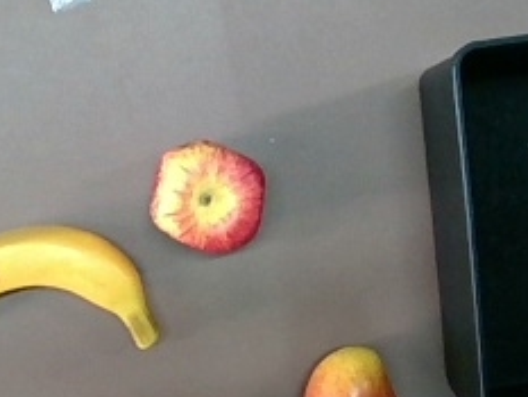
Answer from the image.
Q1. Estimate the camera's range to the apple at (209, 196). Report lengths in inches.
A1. 19.9

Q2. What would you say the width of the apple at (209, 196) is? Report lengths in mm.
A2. 64

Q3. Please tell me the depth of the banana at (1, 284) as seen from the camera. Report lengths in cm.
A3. 53.2

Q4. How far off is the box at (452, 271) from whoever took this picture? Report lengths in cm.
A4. 54.6

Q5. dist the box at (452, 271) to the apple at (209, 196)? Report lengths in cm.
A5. 16.0

